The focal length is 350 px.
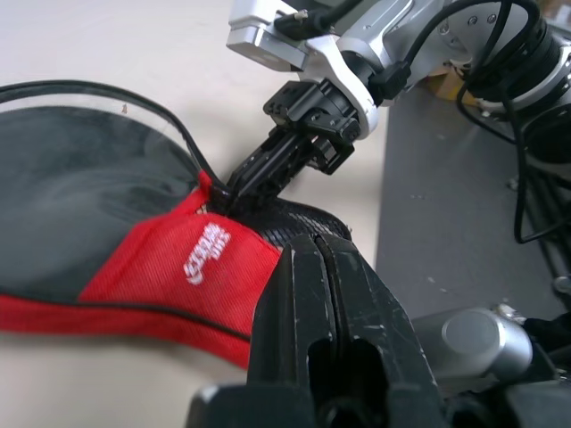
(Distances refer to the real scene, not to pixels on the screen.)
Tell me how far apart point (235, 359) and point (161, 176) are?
136mm

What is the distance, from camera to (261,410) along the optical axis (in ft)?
0.153

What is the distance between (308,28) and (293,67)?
31mm

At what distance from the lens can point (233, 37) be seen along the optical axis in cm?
21.9

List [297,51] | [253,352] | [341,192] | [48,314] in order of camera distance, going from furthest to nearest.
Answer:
[341,192] → [297,51] → [48,314] → [253,352]

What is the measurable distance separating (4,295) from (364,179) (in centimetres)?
26.0

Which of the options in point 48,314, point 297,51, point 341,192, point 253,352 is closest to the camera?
point 253,352

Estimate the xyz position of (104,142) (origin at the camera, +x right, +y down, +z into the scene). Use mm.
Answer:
(-131, -53, 251)

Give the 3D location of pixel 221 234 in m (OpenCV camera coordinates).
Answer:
(-0.036, 0.010, 0.193)

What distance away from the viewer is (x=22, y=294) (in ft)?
0.524

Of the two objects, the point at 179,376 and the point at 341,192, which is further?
the point at 341,192

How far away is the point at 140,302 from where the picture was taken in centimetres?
16.5

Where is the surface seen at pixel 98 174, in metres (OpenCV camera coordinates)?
(-0.124, -0.027, 0.230)

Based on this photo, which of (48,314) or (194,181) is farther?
(194,181)

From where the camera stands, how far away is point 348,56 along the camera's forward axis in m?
0.238

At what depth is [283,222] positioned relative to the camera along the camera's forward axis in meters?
0.225

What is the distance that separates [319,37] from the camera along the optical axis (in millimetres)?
212

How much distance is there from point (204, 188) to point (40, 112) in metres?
0.136

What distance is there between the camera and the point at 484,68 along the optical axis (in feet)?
0.795

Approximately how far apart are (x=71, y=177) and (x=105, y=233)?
0.173 feet

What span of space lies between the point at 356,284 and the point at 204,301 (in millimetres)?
119

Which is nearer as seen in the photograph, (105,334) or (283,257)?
(283,257)

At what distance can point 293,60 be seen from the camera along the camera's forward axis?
22.2cm
